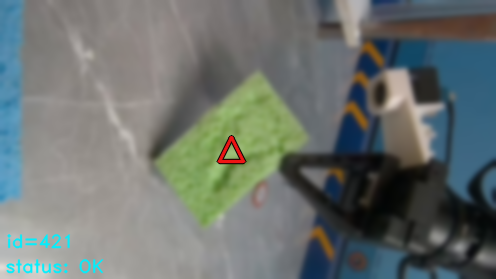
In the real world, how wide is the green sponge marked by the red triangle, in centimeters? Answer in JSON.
{"value_cm": 7.3}
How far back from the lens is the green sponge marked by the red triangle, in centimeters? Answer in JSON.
{"value_cm": 27.5}
